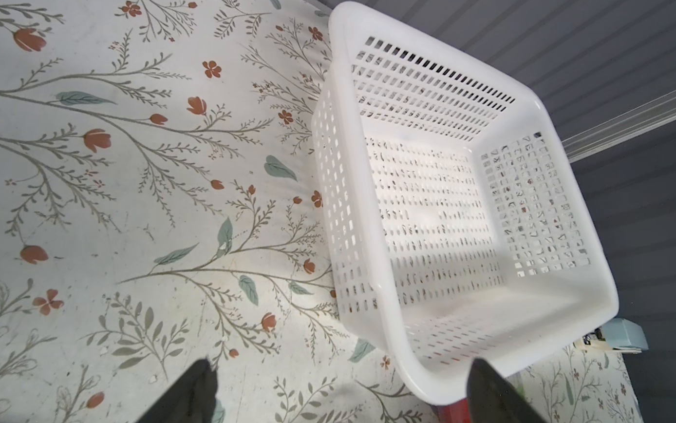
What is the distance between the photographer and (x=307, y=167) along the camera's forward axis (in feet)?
1.011

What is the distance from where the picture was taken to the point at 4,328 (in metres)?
0.170

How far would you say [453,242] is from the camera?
39.5 centimetres

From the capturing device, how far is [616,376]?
53.5 cm

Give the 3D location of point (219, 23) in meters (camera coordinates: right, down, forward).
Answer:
(-0.111, -0.165, 0.296)

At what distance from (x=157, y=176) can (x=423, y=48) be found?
0.249 meters

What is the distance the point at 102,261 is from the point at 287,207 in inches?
5.23

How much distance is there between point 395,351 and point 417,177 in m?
0.252

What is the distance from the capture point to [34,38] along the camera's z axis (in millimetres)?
210

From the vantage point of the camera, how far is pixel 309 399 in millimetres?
249

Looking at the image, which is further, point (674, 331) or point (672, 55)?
point (674, 331)

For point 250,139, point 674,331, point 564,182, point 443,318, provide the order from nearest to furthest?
1. point 250,139
2. point 443,318
3. point 564,182
4. point 674,331

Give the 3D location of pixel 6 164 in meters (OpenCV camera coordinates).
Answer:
(-0.190, -0.025, 0.186)

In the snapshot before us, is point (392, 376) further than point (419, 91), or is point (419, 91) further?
point (419, 91)

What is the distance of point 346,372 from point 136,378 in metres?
0.148

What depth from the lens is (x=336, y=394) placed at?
262 millimetres

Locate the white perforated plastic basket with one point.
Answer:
(570, 302)

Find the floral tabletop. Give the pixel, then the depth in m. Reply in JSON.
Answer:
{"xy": [74, 212], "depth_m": 0.198}

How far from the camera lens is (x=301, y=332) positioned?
0.260 metres
